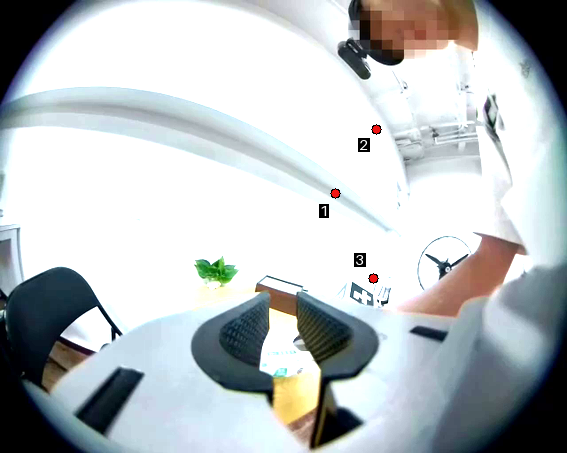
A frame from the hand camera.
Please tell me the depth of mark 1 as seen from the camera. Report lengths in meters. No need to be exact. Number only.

1.1

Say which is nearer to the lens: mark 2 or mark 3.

mark 2

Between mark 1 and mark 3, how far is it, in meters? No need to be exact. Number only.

1.6

